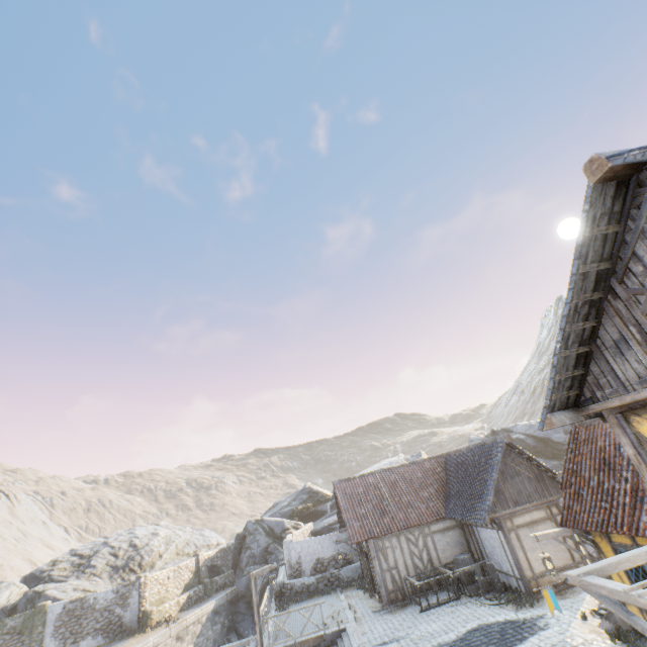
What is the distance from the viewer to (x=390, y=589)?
53.2 ft

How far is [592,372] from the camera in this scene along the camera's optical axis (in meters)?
5.71

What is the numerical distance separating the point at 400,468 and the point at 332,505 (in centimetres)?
1966

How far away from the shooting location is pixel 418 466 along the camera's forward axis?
21.4 metres

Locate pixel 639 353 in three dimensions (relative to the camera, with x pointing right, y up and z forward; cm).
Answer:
(478, -45, 489)

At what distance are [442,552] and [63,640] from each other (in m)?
25.5

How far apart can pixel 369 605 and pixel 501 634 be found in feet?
25.4

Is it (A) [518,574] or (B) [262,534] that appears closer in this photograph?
(A) [518,574]

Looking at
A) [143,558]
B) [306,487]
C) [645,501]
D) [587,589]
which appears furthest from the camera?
[306,487]

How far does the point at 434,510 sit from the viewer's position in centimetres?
1822

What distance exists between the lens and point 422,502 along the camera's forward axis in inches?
737

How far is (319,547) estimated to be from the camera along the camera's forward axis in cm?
2227

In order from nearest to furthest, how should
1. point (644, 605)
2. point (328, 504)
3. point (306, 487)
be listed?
point (644, 605) < point (328, 504) < point (306, 487)

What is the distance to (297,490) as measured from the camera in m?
40.9

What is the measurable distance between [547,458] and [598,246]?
31.6m

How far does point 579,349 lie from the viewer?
5.60 meters

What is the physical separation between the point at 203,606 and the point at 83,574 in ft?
41.8

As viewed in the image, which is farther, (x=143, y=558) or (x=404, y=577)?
(x=143, y=558)

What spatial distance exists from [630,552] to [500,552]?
887 centimetres

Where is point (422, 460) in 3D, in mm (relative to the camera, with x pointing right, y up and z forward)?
(6641, -9230, 21797)

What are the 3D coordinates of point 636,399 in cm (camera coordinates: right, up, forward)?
(487, -119, 504)

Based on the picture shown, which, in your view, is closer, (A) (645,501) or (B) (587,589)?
(B) (587,589)

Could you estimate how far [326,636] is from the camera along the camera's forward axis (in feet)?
48.6
